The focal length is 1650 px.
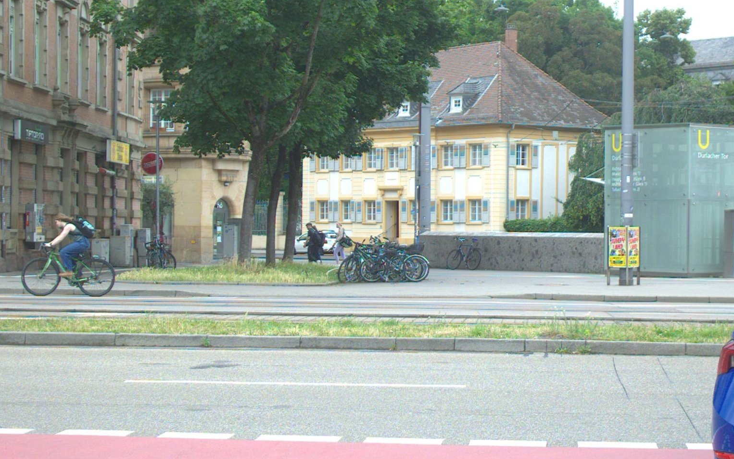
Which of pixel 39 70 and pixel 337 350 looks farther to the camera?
pixel 39 70

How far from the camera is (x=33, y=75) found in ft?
144

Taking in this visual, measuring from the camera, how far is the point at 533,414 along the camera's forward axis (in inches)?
484

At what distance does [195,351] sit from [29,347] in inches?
71.9

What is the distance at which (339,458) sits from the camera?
1017 centimetres

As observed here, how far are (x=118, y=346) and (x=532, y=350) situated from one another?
14.3ft

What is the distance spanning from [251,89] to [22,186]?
25.9 feet

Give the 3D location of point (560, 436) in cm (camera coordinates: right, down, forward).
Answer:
(132, 140, 1124)

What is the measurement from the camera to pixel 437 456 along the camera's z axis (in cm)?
1027

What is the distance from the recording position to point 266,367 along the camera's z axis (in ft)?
50.7

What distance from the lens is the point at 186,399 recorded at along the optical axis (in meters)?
13.2

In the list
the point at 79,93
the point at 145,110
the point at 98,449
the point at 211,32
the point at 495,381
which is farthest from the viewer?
the point at 145,110

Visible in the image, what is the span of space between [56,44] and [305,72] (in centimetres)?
861

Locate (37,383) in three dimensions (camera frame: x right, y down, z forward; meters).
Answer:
(-2.84, 1.32, 14.21)

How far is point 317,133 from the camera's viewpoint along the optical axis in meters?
44.3

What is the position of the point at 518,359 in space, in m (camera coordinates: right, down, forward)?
(1.49, 1.27, 16.18)

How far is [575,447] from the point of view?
35.2 ft

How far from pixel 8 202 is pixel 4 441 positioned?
30.7 m

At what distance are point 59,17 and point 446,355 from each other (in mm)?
32154

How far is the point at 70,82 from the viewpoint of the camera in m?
47.7

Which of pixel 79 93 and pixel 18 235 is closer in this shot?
pixel 18 235

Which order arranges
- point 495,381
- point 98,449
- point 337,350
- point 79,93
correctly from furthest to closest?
point 79,93
point 337,350
point 495,381
point 98,449

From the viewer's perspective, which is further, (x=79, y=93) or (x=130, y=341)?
(x=79, y=93)
